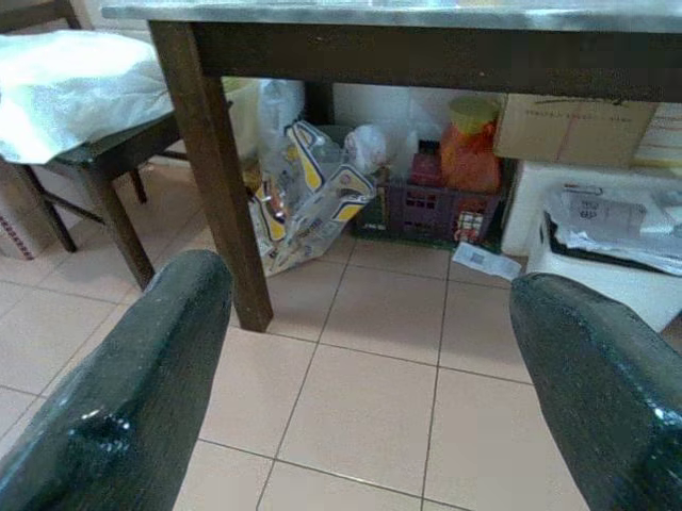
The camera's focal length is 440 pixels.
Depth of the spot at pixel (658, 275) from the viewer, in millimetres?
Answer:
About 882 mm from the camera.
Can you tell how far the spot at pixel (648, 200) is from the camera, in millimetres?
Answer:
Depth: 947 mm.
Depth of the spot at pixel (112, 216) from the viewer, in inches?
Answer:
Estimated at 37.9 in.
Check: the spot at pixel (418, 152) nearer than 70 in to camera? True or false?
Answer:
True.
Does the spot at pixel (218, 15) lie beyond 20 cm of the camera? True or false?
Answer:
True.
